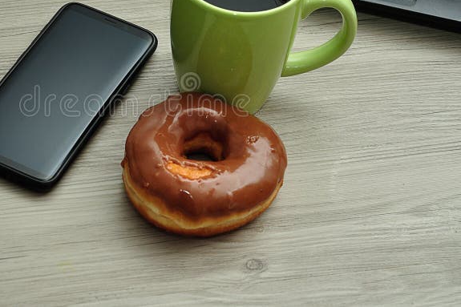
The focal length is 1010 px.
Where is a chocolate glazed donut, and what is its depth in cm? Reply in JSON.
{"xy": [196, 179], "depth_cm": 59.5}
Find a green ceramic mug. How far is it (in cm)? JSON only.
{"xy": [246, 34], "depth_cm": 60.4}
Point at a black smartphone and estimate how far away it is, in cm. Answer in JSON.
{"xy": [54, 94], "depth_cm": 67.0}
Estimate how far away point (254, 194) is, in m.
0.600
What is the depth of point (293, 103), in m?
0.686
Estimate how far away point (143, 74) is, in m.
0.700
